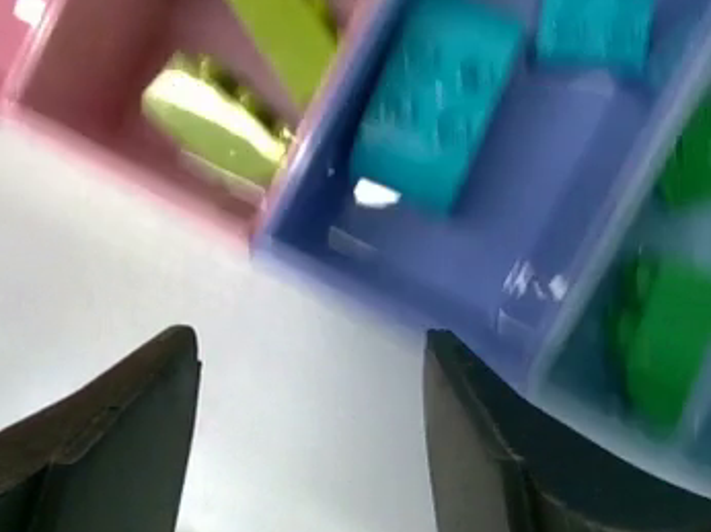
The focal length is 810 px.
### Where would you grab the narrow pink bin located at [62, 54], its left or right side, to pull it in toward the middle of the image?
right

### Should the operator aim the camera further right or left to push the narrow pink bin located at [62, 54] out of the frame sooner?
right

